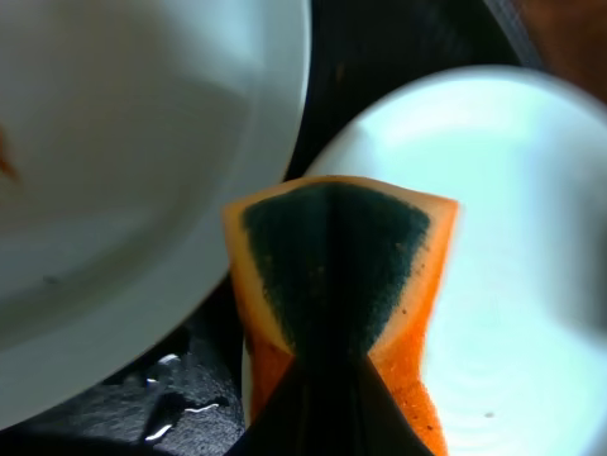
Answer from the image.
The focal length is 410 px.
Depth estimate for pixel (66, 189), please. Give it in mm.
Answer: approx. 104 millimetres
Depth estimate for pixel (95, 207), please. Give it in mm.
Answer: approx. 109 millimetres
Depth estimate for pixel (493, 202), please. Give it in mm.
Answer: approx. 147 millimetres
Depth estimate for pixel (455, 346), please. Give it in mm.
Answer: approx. 142 millimetres
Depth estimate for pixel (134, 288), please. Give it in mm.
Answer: approx. 104 millimetres
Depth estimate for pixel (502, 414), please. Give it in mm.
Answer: approx. 150 millimetres
